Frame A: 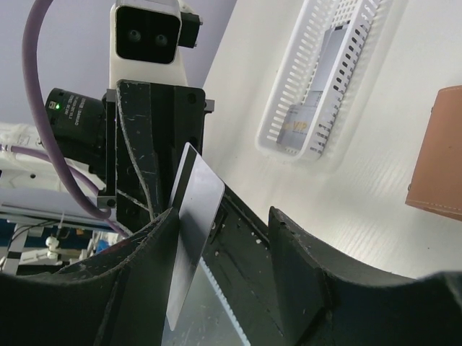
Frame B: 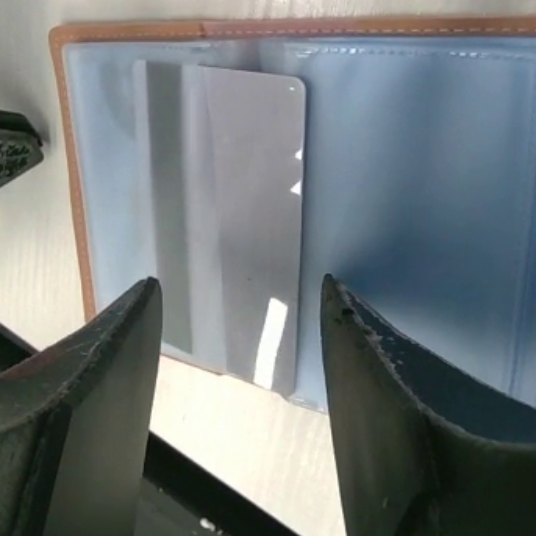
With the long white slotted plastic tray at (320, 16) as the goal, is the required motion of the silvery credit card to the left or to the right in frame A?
right
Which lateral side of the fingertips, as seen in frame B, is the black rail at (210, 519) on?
left
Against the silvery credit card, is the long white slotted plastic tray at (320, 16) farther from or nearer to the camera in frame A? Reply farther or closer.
farther
